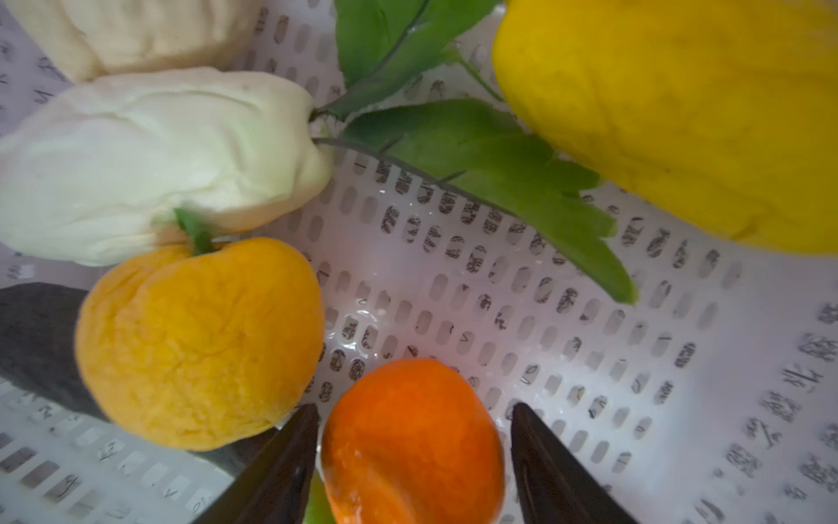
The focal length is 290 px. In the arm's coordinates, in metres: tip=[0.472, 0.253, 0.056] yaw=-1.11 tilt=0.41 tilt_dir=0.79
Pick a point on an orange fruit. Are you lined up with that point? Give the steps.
Orange fruit: pixel (411, 457)
Where the gripper would land: (411, 422)
Offset right in the picture ≈ 0.002 m
Offset up in the picture ≈ -0.001 m
Picture right, in the arm's axes = (cos(yaw), sin(yaw)) = (cos(-1.11), sin(-1.11)) = (0.445, -0.896)
Picture up, in the arm's axes = (-sin(yaw), cos(yaw)) = (0.896, 0.445)
Move = offset right × picture right + offset up × picture up = 0.002 × (0.445, -0.896) + (-0.001) × (0.896, 0.445) = (0.000, -0.002) m
Target = tip + move = (0.472, 0.253) + (0.000, -0.002) = (0.472, 0.251) m
Distance to move = √(0.000² + (-0.002)²) = 0.002 m
Lined up (within 0.02 m)? 0.002 < 0.02, so yes
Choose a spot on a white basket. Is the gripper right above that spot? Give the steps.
White basket: pixel (685, 391)
Where the gripper would land: (411, 422)
Offset right in the picture ≈ 0.104 m
Offset up in the picture ≈ -0.001 m
Picture right, in the arm's axes = (cos(yaw), sin(yaw)) = (cos(-1.11), sin(-1.11)) = (0.445, -0.896)
Picture up, in the arm's axes = (-sin(yaw), cos(yaw)) = (0.896, 0.445)
Move = offset right × picture right + offset up × picture up = 0.104 × (0.445, -0.896) + (-0.001) × (0.896, 0.445) = (0.045, -0.094) m
Target = tip + move = (0.472, 0.253) + (0.045, -0.094) = (0.517, 0.159) m
Distance to move = √(0.045² + (-0.094)²) = 0.104 m
Lined up (within 0.02 m)? 0.104 ≥ 0.02, so no
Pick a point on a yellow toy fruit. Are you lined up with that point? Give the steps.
Yellow toy fruit: pixel (199, 333)
Where the gripper would land: (411, 422)
Offset right in the picture ≈ -0.050 m
Offset up in the picture ≈ 0.034 m
Picture right, in the arm's axes = (cos(yaw), sin(yaw)) = (cos(-1.11), sin(-1.11)) = (0.445, -0.896)
Picture up, in the arm's axes = (-sin(yaw), cos(yaw)) = (0.896, 0.445)
Move = offset right × picture right + offset up × picture up = -0.050 × (0.445, -0.896) + 0.034 × (0.896, 0.445) = (0.008, 0.060) m
Target = tip + move = (0.472, 0.253) + (0.008, 0.060) = (0.480, 0.313) m
Distance to move = √(0.008² + 0.060²) = 0.061 m
Lined up (within 0.02 m)? 0.061 ≥ 0.02, so no
